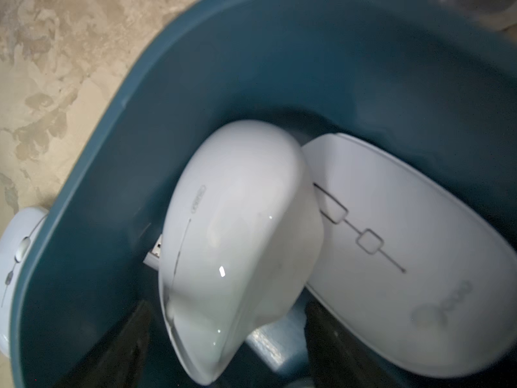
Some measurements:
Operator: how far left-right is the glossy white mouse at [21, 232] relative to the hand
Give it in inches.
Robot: Left 5.5 inches.
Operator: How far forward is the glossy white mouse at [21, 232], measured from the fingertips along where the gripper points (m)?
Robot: 0.055 meters.
